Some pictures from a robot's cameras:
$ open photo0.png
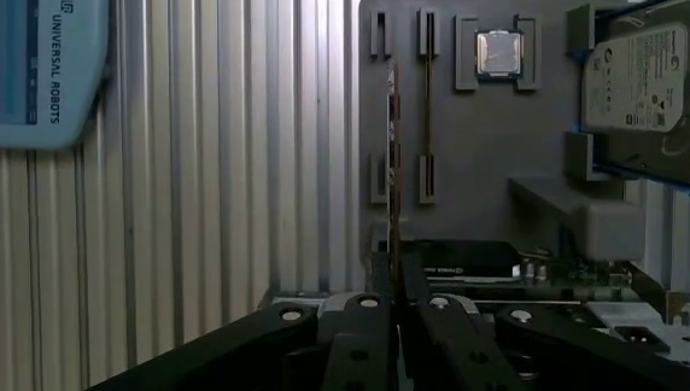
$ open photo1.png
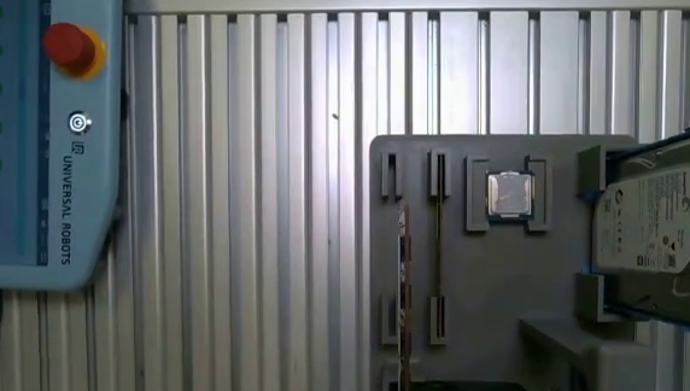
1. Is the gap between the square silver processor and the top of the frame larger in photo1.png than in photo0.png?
yes
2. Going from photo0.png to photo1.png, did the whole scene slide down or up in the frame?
down
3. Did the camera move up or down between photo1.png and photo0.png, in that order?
down
